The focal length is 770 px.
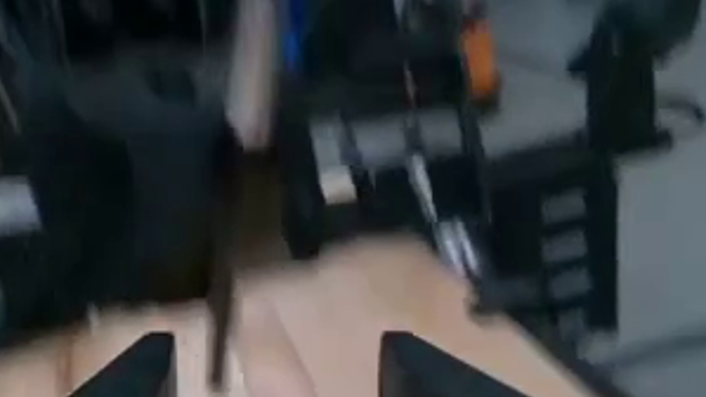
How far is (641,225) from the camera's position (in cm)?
259.0

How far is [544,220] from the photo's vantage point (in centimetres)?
80.3

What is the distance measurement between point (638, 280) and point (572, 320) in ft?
5.066

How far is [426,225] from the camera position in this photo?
0.727 metres

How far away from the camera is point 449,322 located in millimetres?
600

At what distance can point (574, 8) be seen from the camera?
16.725 feet

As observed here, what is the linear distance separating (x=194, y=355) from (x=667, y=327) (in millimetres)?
1718

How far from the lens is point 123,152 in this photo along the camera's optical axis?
167 mm

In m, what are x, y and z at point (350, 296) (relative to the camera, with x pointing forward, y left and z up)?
(0.657, 0.005, -0.084)

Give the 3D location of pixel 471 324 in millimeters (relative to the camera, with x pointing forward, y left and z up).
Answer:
(593, -85, -95)

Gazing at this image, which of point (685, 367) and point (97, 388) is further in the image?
point (685, 367)

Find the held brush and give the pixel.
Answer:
(220, 301)

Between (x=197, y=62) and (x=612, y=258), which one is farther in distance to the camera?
(x=612, y=258)

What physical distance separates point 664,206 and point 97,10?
8.842ft

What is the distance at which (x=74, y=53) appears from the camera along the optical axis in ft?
0.683

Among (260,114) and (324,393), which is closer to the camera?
(260,114)

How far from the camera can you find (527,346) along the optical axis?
0.558 meters

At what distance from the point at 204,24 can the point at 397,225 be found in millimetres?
550
